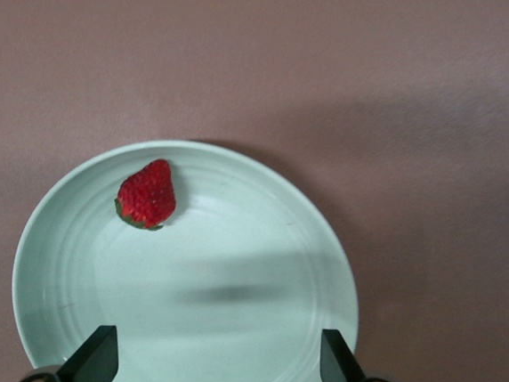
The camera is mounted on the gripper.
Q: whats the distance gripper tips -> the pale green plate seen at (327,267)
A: 7.1 centimeters
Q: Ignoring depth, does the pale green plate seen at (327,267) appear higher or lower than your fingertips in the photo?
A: higher
